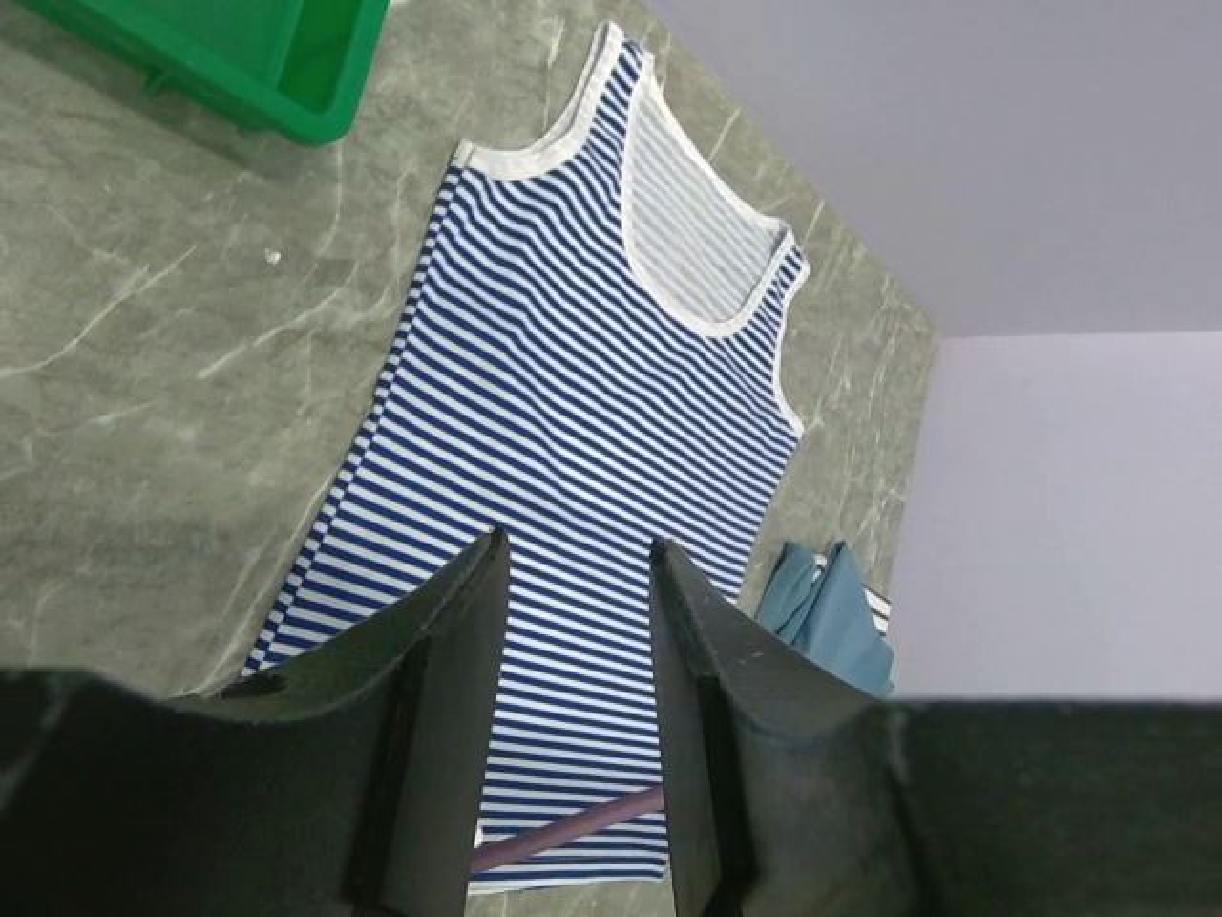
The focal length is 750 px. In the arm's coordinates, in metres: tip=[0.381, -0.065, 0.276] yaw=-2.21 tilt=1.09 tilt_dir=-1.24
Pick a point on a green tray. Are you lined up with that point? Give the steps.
Green tray: pixel (273, 65)
Going straight down, the gripper lands at: (165, 476)
Gap right in the picture ~ 0.044 m
Gap up in the picture ~ 0.189 m
Picture right, in the arm's axes = (cos(yaw), sin(yaw)) = (cos(-2.21), sin(-2.21)) = (-0.597, -0.803)
Picture up, in the arm's axes = (-sin(yaw), cos(yaw)) = (0.803, -0.597)
Move = gap right * picture right + gap up * picture up = 0.044 * (-0.597, -0.803) + 0.189 * (0.803, -0.597) = (0.125, -0.148) m
New position = tip + move = (0.381, -0.065) + (0.125, -0.148) = (0.506, -0.213) m
Distance to move = sqrt(0.125**2 + (-0.148)**2) = 0.194 m
Lined up (within 0.02 m)? 0.194 >= 0.02, so no
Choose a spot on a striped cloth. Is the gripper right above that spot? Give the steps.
Striped cloth: pixel (579, 392)
Going straight down, the gripper lands at: (165, 476)
Gap right in the picture ~ 0.249 m
Gap up in the picture ~ 0.046 m
Picture right, in the arm's axes = (cos(yaw), sin(yaw)) = (cos(-2.21), sin(-2.21)) = (-0.597, -0.803)
Picture up, in the arm's axes = (-sin(yaw), cos(yaw)) = (0.803, -0.597)
Move = gap right * picture right + gap up * picture up = 0.249 * (-0.597, -0.803) + 0.046 * (0.803, -0.597) = (-0.112, -0.227) m
New position = tip + move = (0.381, -0.065) + (-0.112, -0.227) = (0.269, -0.292) m
Distance to move = sqrt((-0.112)**2 + (-0.227)**2) = 0.253 m
Lined up (within 0.02 m)? 0.253 >= 0.02, so no
